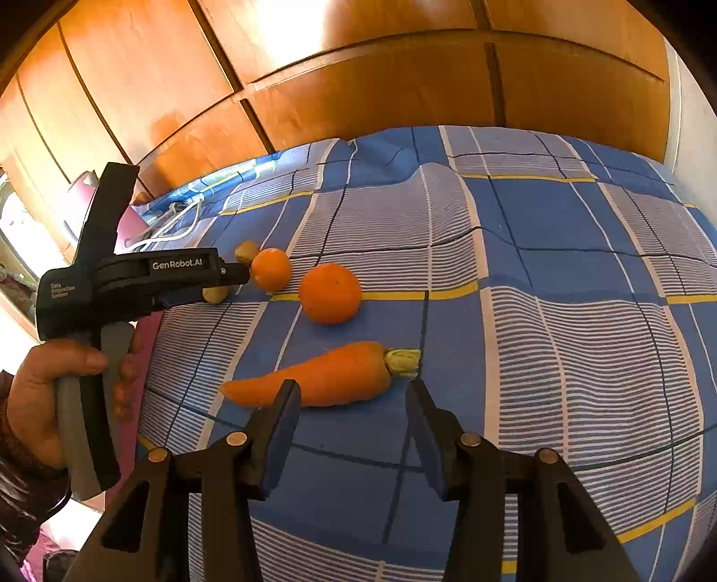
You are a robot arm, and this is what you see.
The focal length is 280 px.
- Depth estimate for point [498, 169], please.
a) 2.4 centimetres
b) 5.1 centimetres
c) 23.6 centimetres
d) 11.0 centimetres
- c) 23.6 centimetres
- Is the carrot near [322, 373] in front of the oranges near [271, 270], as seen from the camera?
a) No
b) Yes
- b) Yes
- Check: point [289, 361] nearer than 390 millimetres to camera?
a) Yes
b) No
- a) Yes
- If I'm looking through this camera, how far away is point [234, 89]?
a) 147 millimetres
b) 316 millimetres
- b) 316 millimetres
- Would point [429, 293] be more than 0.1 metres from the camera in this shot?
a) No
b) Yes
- b) Yes
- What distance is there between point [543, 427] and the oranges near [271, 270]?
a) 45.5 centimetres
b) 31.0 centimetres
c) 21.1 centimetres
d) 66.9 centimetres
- c) 21.1 centimetres
